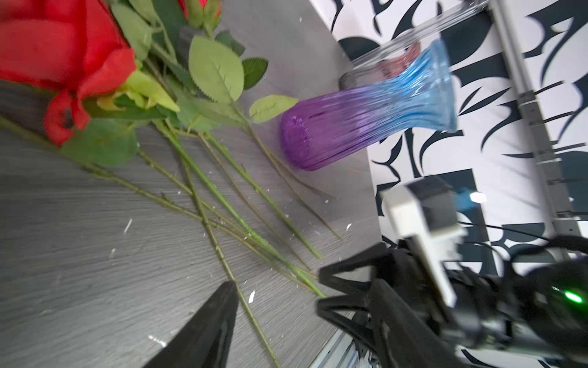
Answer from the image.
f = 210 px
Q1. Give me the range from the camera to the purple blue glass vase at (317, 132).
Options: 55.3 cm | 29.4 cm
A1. 29.4 cm

